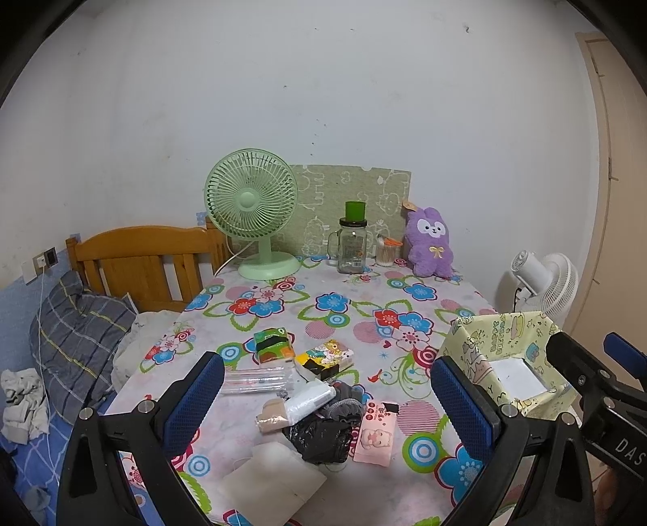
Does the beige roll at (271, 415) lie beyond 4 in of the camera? yes
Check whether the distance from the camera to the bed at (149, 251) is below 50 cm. no
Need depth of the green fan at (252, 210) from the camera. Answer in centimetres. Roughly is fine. about 50 cm
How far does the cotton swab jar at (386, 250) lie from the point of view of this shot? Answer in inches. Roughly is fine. about 27 in
